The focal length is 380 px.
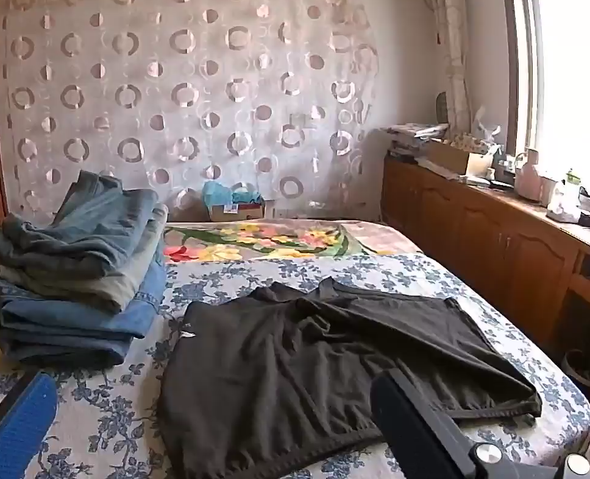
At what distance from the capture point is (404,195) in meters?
2.275

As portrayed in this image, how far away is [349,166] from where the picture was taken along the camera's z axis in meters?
2.350

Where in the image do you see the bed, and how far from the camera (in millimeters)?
(111, 457), 232 millimeters

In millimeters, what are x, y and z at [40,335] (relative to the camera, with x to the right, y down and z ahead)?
(-241, 91, 294)

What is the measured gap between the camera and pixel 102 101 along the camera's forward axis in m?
1.829

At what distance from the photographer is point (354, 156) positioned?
2347 millimetres

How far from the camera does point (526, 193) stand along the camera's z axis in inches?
64.47

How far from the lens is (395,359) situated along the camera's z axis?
1.274 ft

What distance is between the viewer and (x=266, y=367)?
1.167ft

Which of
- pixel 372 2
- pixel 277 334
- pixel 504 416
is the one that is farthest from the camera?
pixel 372 2

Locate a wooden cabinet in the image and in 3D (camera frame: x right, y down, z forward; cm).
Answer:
(514,238), at (97.4, -2.7, 146.2)

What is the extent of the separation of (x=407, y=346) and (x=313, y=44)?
2102 mm

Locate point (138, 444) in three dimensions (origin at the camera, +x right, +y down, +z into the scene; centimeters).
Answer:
(-12.0, 16.5, 25.2)

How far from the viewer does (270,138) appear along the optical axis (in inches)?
86.86

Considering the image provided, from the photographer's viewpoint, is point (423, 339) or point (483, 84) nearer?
point (423, 339)

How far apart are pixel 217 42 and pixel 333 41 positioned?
701mm

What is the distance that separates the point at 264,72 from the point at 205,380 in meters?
2.051

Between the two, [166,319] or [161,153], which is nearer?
[166,319]

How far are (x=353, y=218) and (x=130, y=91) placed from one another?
1.569 metres
